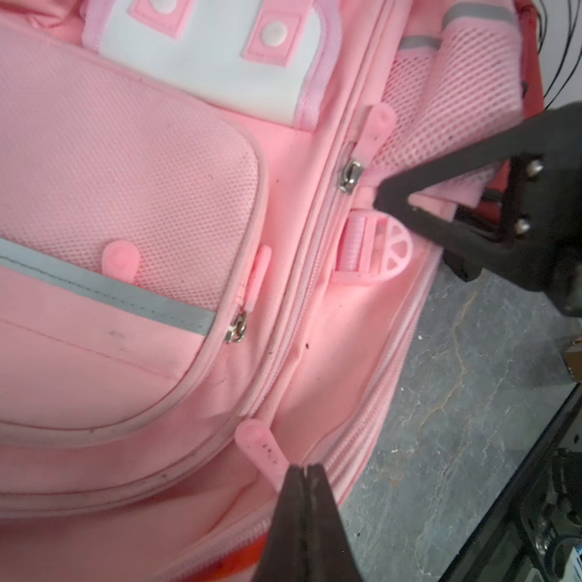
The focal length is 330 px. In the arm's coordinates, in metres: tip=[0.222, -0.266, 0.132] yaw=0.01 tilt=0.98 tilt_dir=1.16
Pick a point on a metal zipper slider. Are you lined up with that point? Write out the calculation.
Metal zipper slider: pixel (379, 126)
Where the gripper would land if it went straight down: (232, 465)
Offset right in the image ≈ 0.034 m
Offset up in the image ≈ 0.138 m
Image right, in the arm's axes = (cos(yaw), sin(yaw)) = (cos(0.01), sin(0.01)) = (1.000, 0.010)
Image up, in the arm's axes = (-sin(yaw), cos(yaw)) = (-0.010, 1.000)
Move = offset right * image right + offset up * image up = 0.034 * (1.000, 0.010) + 0.138 * (-0.010, 1.000) = (0.033, 0.138) m
Goal = tip + move = (0.222, -0.266) + (0.033, 0.138) = (0.255, -0.128) m
Distance to move = sqrt(0.033^2 + 0.138^2) = 0.142 m
Lined up (within 0.02 m)? 0.142 >= 0.02, so no
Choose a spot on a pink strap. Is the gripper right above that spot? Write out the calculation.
Pink strap: pixel (272, 41)
Where the gripper would land if it went straight down: (232, 465)
Offset right in the image ≈ -0.015 m, after correcting for the viewing angle (in raw pixels, the point is right of the landing spot)
Offset up in the image ≈ 0.177 m
Image right, in the arm's axes = (cos(yaw), sin(yaw)) = (cos(0.01), sin(0.01)) = (1.000, 0.010)
Image up, in the arm's axes = (-sin(yaw), cos(yaw)) = (-0.010, 1.000)
Move = offset right * image right + offset up * image up = -0.015 * (1.000, 0.010) + 0.177 * (-0.010, 1.000) = (-0.017, 0.177) m
Goal = tip + move = (0.222, -0.266) + (-0.017, 0.177) = (0.205, -0.089) m
Distance to move = sqrt((-0.017)^2 + 0.177^2) = 0.178 m
Lined up (within 0.02 m)? 0.178 >= 0.02, so no
